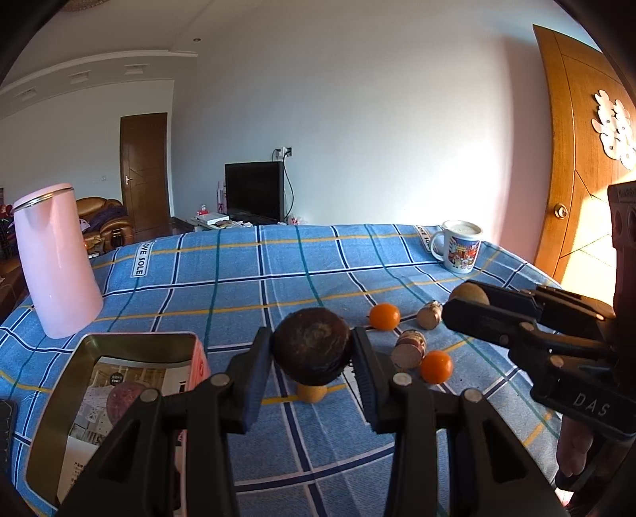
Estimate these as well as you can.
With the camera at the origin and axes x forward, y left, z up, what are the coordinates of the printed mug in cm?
41.9, -30.6, 7.3
